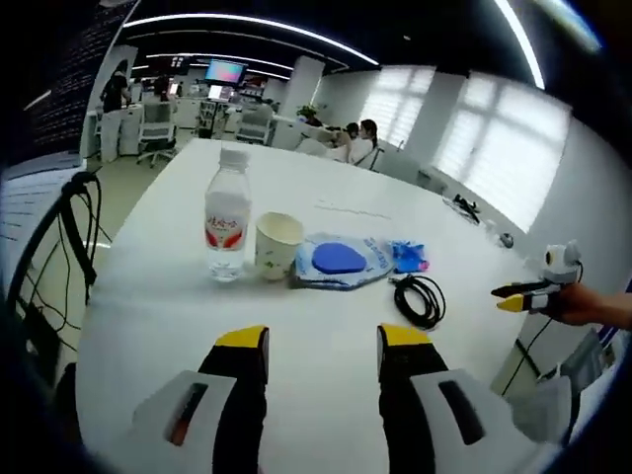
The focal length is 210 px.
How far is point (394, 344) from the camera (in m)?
0.083
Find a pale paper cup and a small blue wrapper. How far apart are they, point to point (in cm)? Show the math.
Pale paper cup: at (277, 243), depth ~ 25.1 cm
Small blue wrapper: at (407, 256), depth ~ 47.5 cm
Offset across the image ~ 26.2 cm
Depth offset = 47.5 - 25.1 = 22.4 cm
Straight-line distance = sqrt(offset across the image**2 + depth offset**2) = sqrt(26.2**2 + 22.4**2) = 34.5 cm
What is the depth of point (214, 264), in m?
0.245
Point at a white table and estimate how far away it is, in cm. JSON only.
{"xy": [178, 296], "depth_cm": 21.6}
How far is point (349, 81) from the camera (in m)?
4.743
